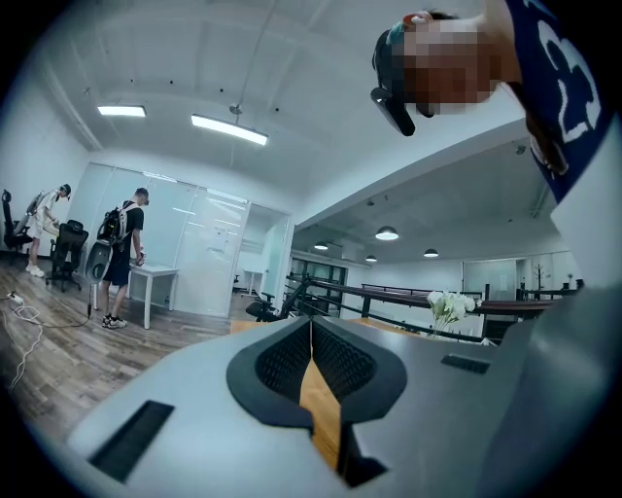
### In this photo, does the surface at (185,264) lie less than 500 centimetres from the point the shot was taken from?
yes

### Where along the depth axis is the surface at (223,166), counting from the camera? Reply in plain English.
The surface at (223,166) has a depth from the camera of 271 centimetres.

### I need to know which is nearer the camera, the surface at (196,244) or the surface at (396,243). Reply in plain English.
Comparing the surface at (196,244) and the surface at (396,243), the smaller distance from the camera belongs to the surface at (196,244).

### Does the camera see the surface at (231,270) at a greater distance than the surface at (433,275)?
no

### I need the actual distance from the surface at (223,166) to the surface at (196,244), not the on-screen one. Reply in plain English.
The distance separating the surface at (223,166) and the surface at (196,244) is roughly 177 centimetres.

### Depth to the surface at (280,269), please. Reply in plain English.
Measured from the camera, the surface at (280,269) is 311 centimetres away.

